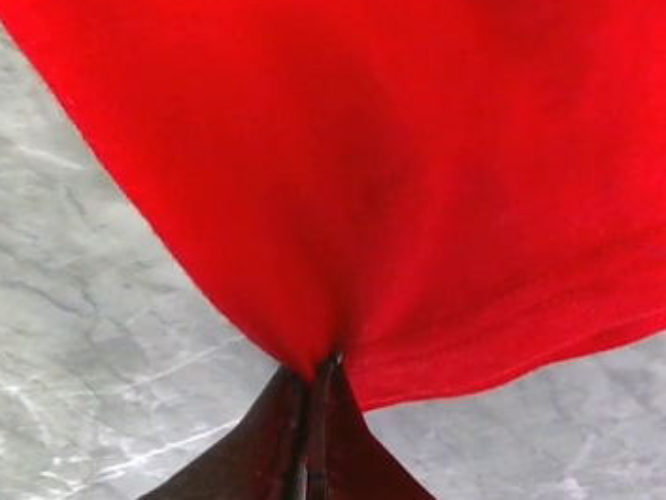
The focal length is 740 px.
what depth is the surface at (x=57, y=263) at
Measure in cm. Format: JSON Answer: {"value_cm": 12.5}
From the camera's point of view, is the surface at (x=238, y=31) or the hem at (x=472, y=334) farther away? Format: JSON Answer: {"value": "hem at (x=472, y=334)"}
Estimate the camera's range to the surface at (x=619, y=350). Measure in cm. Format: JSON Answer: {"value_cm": 15.3}
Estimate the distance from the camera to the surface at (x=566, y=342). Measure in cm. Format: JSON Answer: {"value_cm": 14.6}
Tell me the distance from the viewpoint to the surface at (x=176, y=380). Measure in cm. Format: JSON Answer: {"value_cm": 14.9}
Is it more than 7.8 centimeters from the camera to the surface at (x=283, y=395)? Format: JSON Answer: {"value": true}
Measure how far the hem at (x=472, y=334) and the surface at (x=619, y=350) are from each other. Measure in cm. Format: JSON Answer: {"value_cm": 3.5}
